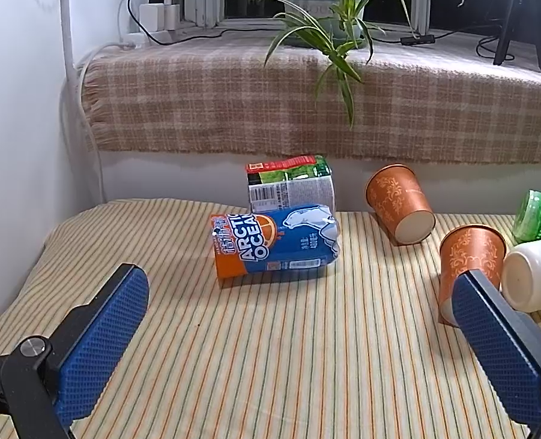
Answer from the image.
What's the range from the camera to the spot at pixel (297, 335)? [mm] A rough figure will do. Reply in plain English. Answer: The camera is 309 mm from the spot at pixel (297, 335).
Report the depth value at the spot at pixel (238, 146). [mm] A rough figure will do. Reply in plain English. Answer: 484 mm, roughly.
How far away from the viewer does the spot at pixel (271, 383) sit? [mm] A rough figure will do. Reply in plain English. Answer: Roughly 268 mm from the viewpoint.
